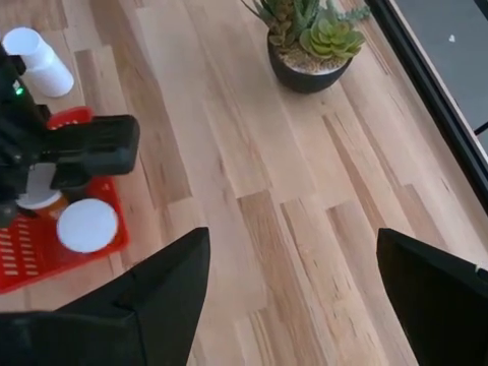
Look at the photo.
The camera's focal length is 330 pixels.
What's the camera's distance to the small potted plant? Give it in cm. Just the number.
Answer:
36.0
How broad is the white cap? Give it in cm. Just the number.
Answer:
5.0
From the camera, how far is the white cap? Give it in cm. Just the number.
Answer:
28.1
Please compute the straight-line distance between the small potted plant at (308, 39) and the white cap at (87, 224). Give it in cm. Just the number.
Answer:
28.8
